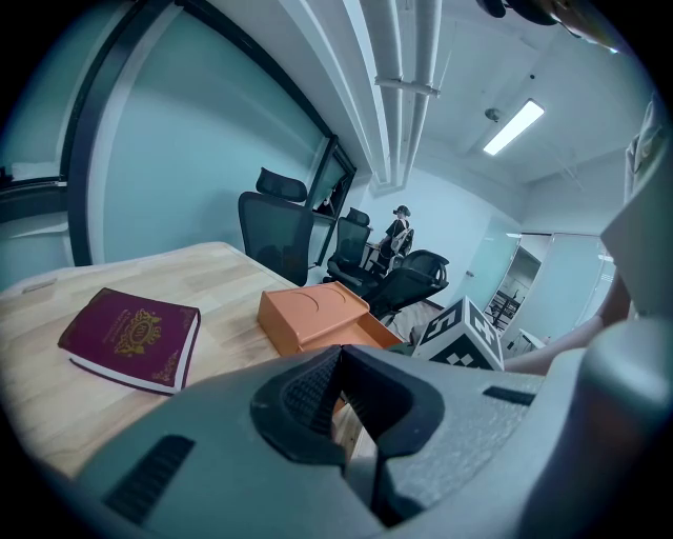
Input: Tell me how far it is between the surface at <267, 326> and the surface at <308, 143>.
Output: 1.58 m
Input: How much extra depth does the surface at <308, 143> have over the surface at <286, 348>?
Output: 0.96 m
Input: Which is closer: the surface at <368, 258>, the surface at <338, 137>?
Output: The surface at <338, 137>
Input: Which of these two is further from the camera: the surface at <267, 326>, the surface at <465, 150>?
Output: The surface at <465, 150>
